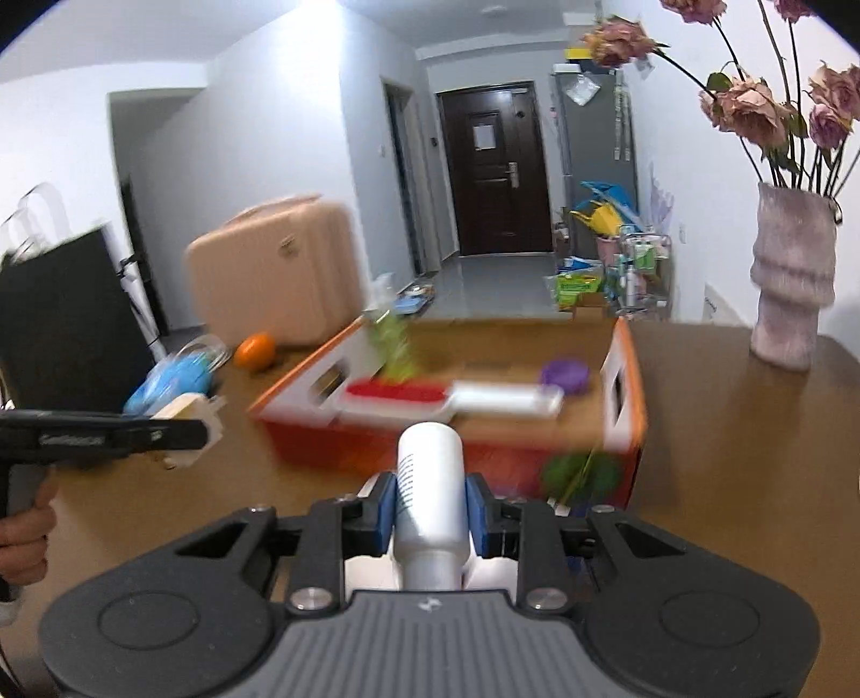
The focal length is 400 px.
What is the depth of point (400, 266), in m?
3.43
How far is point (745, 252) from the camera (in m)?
0.84
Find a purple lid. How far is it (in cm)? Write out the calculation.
Location: (565, 376)
Endpoints: (540, 373), (589, 380)
Size in the image = sqrt((589 - 540)^2 + (380 - 373)^2) = 49 px
Physical size: about 5.4 cm
Depth = focal length * physical size / size in the image = 400 * 5.4 / 49 = 44.1 cm
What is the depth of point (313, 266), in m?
0.57
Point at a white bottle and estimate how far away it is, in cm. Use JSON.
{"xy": [430, 484], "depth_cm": 12.9}
